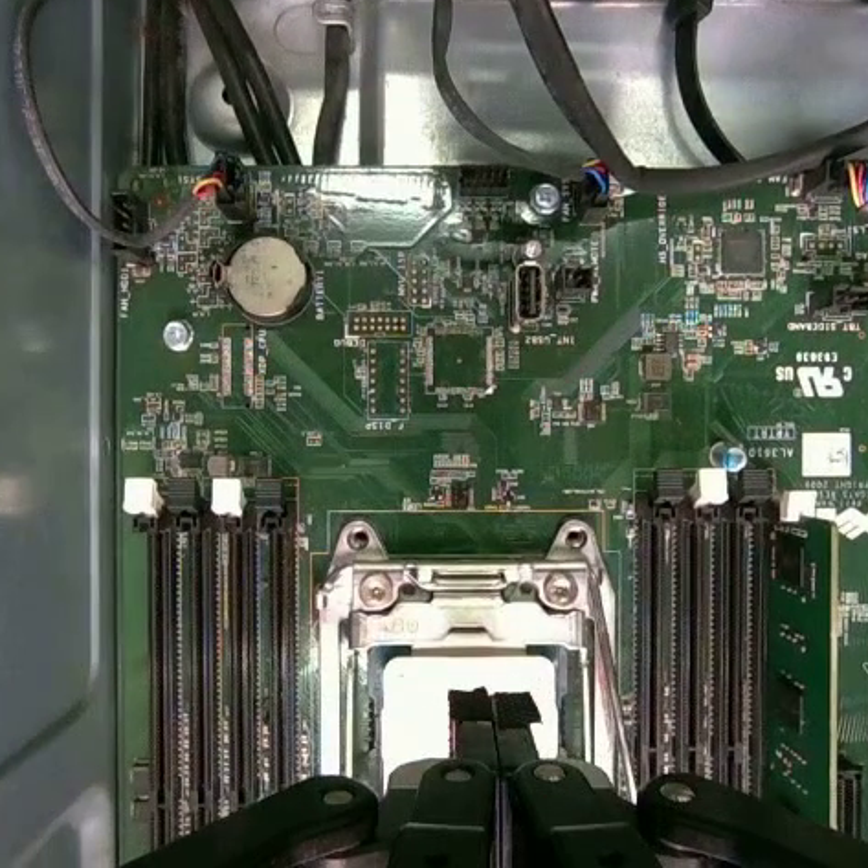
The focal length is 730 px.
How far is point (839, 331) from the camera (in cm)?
19.0
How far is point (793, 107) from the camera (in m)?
0.20
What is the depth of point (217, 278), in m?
0.18
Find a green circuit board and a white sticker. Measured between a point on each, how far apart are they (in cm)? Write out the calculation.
Green circuit board: at (760, 322), depth ≈ 18.9 cm
White sticker: at (824, 450), depth ≈ 19.0 cm
Difference across the image ≈ 3.8 cm
Depth difference = 19.0 − 18.9 = 0.1 cm
Total distance = √(difference across the image² + depth difference²) = √(3.8² + 0.1²) = 3.8 cm
